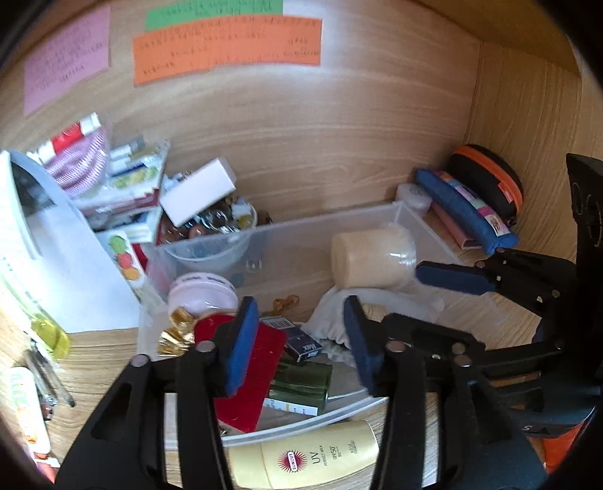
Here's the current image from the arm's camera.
In this image, the depth of the spot at (292, 354) is roughly fifteen centimetres.
Along the camera's viewing axis, the spot at (380, 233) is twenty-one centimetres out.
When the spot at (227, 192) and the spot at (204, 297) are compared by distance to the camera, the closer is the spot at (204, 297).
From the viewpoint of this photo, the spot at (380, 301) is eighteen centimetres away.
The spot at (236, 88) sits twenty centimetres from the camera.
The spot at (251, 382) sits thirteen centimetres from the camera.
